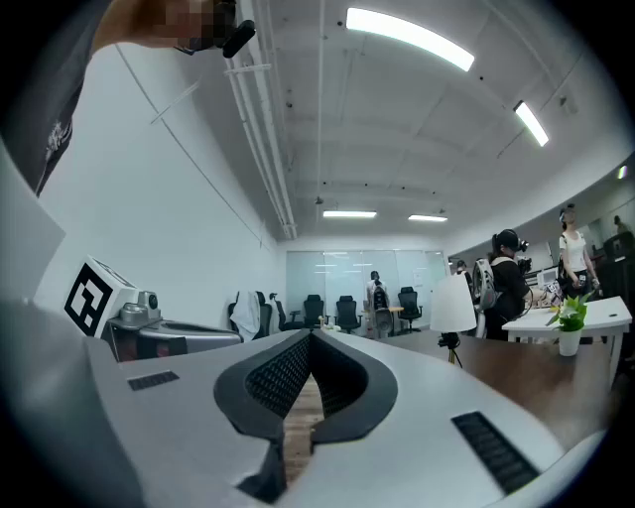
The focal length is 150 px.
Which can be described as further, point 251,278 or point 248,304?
point 251,278

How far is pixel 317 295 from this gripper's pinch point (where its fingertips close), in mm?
3805

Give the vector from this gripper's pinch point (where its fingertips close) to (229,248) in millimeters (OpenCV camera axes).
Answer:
(-1032, -117, 1559)

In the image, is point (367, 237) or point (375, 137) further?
point (367, 237)

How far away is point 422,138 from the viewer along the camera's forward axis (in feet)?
6.682

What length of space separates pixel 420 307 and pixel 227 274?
13.293 feet

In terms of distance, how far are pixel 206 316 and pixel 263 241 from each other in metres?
1.989

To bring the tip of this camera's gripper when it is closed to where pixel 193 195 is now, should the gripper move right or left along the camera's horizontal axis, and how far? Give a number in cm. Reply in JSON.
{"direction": "left", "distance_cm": 102.6}

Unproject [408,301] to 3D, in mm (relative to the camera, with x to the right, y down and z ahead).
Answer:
(2381, 1220, 3414)

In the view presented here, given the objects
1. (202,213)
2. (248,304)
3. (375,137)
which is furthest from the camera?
(375,137)

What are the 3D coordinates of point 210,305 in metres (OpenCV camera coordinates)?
(-1.014, 0.496, 1.237)

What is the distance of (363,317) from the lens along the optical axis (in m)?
3.539

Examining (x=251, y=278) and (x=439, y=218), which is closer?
(x=251, y=278)

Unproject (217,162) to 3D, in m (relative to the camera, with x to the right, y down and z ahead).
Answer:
(-1.052, -0.986, 1.295)

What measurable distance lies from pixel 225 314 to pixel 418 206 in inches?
209.54

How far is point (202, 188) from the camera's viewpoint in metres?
1.120

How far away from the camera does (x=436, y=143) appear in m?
2.055

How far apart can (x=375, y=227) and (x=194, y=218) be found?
4352 mm

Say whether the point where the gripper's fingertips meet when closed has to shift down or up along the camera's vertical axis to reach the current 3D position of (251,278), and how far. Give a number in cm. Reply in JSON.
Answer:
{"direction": "down", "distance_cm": 34.1}

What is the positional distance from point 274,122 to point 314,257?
3.222m

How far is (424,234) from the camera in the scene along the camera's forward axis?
14.142 feet

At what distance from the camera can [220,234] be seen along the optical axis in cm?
147.4

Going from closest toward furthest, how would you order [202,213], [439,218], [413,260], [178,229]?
[178,229], [202,213], [439,218], [413,260]

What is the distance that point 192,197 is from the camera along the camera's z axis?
3.315ft

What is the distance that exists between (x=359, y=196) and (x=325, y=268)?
205.4cm

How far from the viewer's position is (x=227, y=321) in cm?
148.6

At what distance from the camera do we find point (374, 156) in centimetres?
262.8
